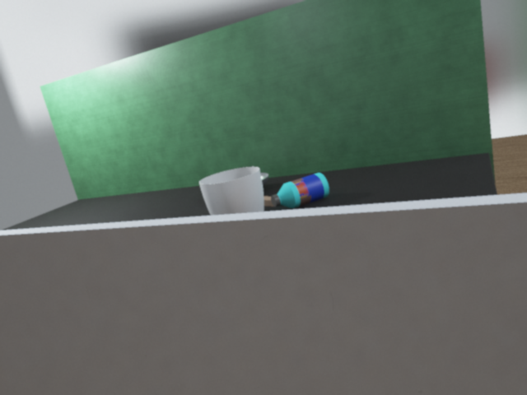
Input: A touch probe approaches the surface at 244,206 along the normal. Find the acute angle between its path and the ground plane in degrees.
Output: 8
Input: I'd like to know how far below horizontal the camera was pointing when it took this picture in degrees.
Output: 14
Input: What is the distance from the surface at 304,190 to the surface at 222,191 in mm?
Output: 234
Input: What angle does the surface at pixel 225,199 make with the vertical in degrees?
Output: 5
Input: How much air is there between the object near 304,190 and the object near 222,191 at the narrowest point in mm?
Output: 33
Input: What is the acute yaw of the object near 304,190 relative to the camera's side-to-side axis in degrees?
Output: 24
